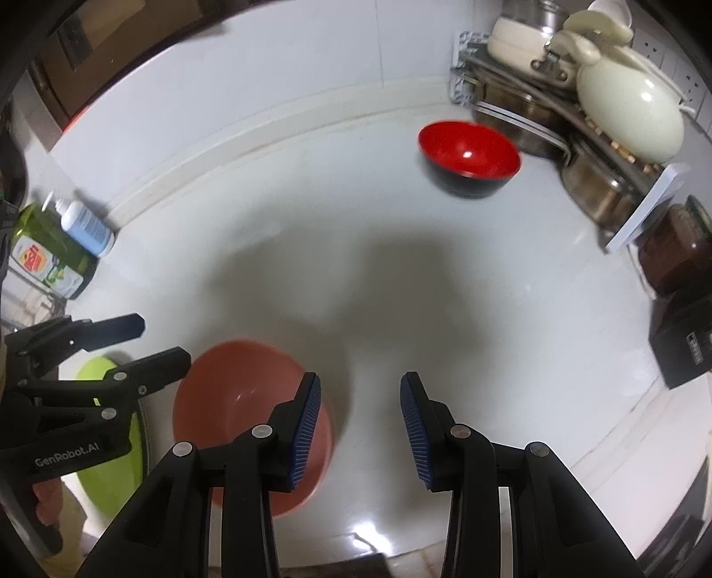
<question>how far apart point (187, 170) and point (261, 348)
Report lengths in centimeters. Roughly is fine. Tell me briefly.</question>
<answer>Roughly 39 centimeters.</answer>
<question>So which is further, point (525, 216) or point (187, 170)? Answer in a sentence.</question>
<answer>Point (187, 170), it's more distant.</answer>
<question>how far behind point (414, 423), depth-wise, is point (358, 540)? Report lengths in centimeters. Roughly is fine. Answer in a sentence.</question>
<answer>My estimate is 8 centimeters.</answer>
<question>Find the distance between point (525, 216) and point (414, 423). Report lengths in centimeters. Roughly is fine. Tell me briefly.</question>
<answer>30 centimeters or so.</answer>
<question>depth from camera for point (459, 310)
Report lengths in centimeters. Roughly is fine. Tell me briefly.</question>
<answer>About 24 centimeters from the camera.</answer>
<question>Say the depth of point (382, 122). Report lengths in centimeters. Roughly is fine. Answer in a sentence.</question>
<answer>It's about 38 centimeters away.</answer>
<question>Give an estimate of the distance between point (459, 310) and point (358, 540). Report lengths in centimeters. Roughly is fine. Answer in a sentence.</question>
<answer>The distance is about 23 centimeters.</answer>
